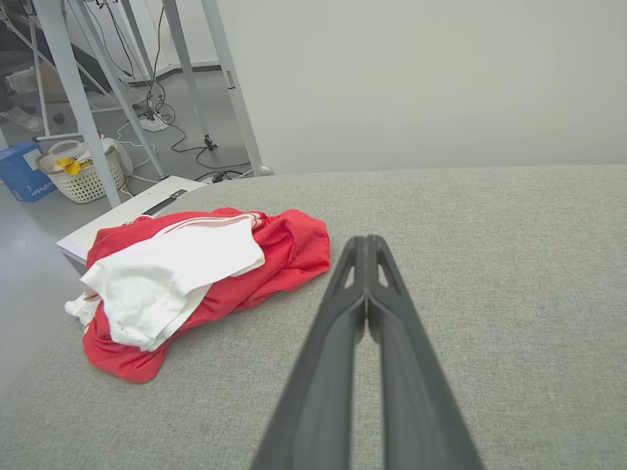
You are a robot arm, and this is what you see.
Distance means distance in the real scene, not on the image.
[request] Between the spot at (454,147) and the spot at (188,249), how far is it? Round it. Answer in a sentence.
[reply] In the real scene, the spot at (188,249) and the spot at (454,147) are separated by 52 cm, point to point.
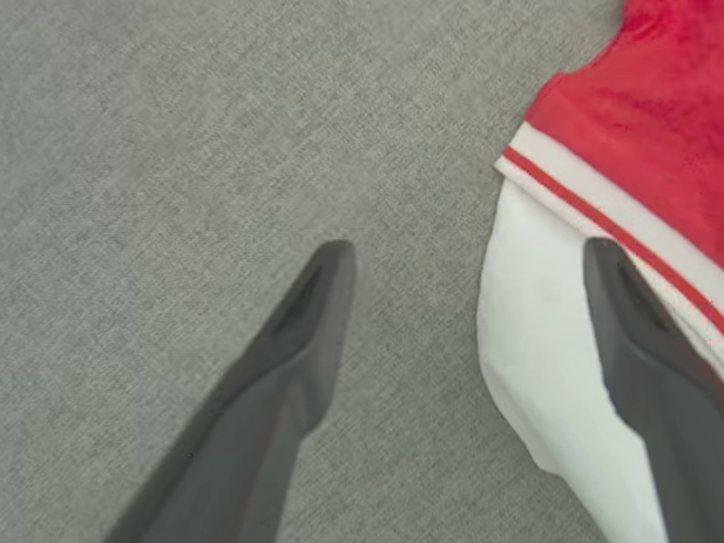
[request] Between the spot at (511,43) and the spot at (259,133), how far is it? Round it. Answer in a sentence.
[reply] In the real scene, the spot at (259,133) and the spot at (511,43) are separated by 8 cm, point to point.
